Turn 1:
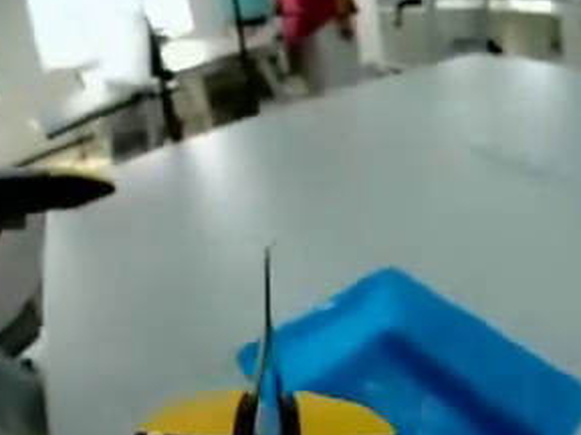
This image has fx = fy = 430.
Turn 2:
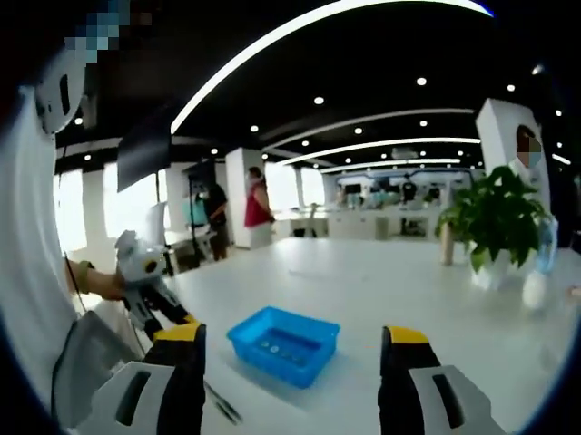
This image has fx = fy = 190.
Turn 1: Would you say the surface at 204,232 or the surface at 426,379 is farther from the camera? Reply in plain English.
The surface at 204,232 is more distant.

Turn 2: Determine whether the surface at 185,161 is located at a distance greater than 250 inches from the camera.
no

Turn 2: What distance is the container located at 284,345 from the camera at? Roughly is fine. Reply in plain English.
13 inches.

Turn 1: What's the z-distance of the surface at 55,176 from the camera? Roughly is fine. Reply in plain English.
The depth is 10 inches.

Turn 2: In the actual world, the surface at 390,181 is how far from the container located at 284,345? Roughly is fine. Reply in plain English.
About 206 inches.

